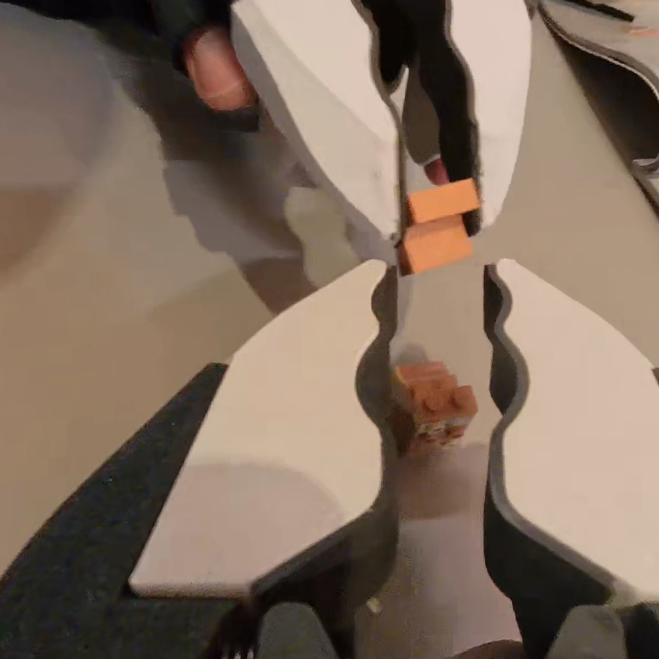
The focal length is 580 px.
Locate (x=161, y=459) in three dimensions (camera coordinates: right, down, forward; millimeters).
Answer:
(-21, 17, 83)

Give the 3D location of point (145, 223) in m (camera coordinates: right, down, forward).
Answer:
(-0.061, -0.038, 0.221)

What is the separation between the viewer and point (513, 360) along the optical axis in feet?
0.304

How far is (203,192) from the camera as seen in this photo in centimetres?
23.0

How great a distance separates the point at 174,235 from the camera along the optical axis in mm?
219

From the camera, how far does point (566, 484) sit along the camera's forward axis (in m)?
0.071

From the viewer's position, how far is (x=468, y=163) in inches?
4.93

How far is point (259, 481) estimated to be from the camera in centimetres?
7.9

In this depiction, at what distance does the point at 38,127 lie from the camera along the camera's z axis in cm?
24.1

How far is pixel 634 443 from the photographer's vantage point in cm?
7.5

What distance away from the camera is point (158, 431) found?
3.46 inches
